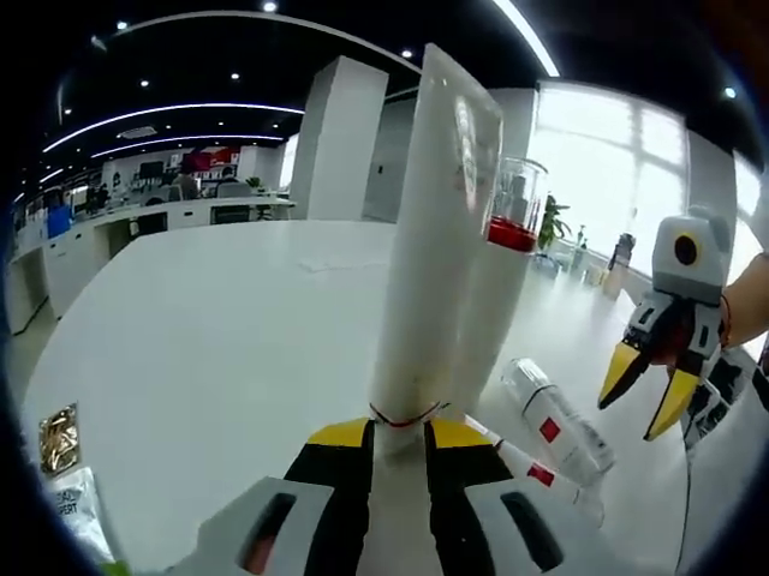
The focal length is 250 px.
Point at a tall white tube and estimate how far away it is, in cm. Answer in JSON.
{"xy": [435, 240], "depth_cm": 7.8}
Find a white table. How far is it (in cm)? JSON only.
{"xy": [216, 324], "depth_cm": 20.7}
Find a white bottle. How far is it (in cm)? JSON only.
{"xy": [514, 210], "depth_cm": 11.8}
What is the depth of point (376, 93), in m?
2.057
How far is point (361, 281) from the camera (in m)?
0.381
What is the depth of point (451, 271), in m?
0.084
